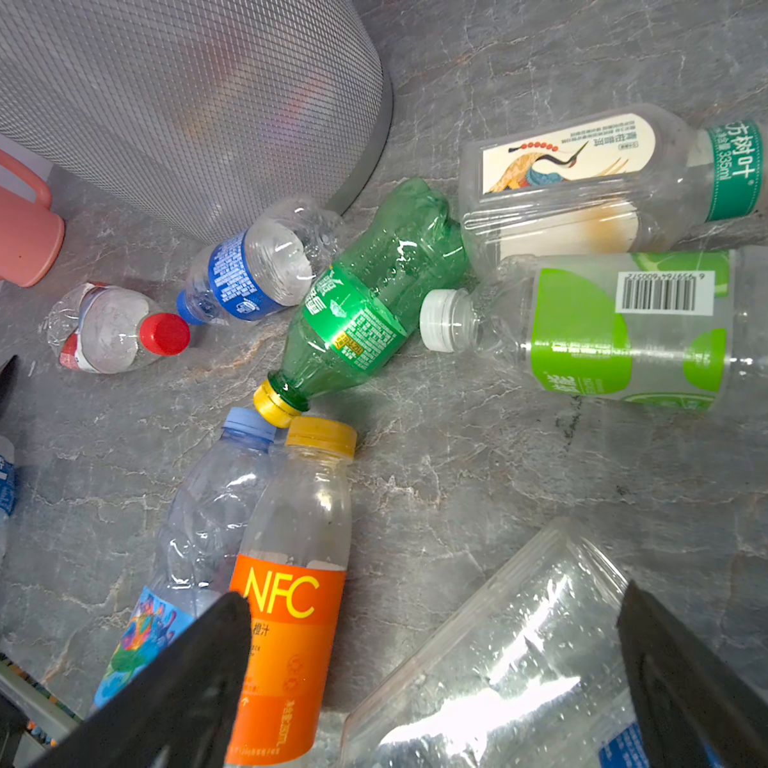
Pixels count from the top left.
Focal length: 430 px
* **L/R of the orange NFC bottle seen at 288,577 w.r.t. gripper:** Left
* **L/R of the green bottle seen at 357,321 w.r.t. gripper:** Left
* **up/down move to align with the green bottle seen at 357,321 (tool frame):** Up 0.1 inches
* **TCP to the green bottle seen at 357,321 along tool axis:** 6.4 inches
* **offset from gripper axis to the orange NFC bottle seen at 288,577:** Left 2.7 inches, down 3.5 inches
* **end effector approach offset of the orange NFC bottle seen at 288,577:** 3.3 inches
